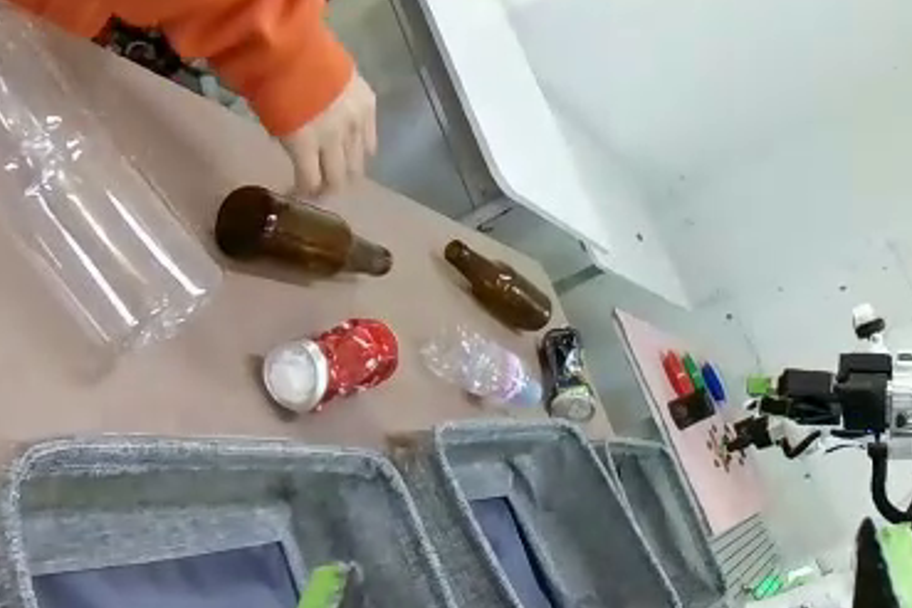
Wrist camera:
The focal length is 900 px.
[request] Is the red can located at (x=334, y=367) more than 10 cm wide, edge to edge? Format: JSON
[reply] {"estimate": false}
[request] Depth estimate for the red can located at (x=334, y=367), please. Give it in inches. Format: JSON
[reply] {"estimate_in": 24}
